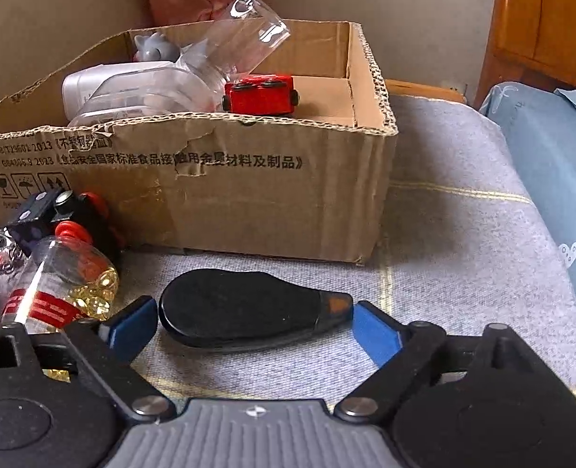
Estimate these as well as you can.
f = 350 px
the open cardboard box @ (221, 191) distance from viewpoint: 150 millimetres
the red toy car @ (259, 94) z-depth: 231 millimetres
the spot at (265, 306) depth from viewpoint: 137 millimetres
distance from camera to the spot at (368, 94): 184 millimetres
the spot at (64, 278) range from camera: 123 millimetres
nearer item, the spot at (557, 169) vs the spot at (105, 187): The spot at (105, 187)
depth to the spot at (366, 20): 896 millimetres
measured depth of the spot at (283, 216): 156 millimetres
